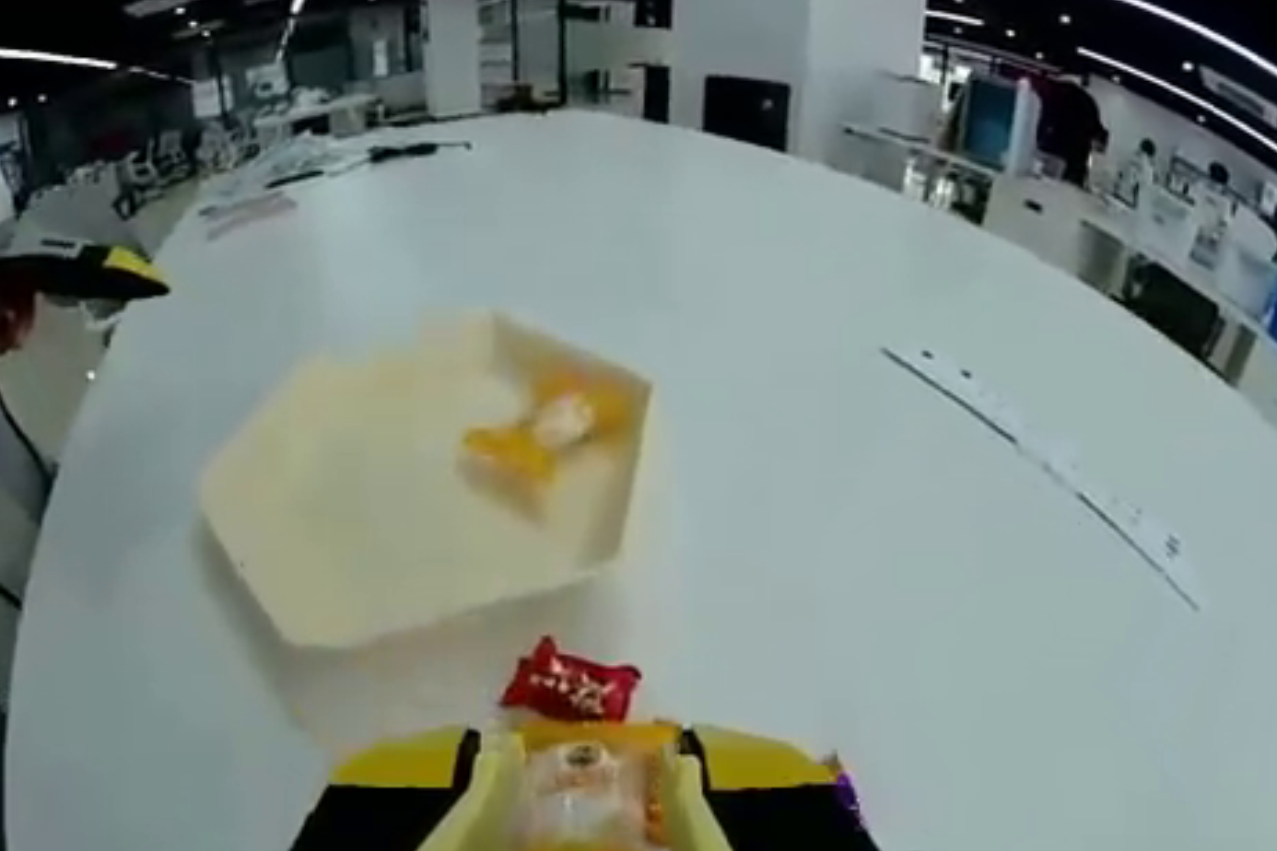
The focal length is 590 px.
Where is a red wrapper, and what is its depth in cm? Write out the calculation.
Position in the image: (568, 686)
Opposite edges: (518, 669), (627, 707)
Apparent size = sqrt((627 - 518)^2 + (707 - 669)^2) = 115 px
Physical size ≈ 3.8 cm
Depth = focal length * physical size / apparent size = 590 * 3.8 / 115 = 19.5 cm
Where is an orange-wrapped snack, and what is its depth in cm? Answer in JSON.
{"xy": [579, 410], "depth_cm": 27.6}
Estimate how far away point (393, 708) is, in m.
0.186
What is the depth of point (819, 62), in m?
2.094
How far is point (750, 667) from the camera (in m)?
0.199
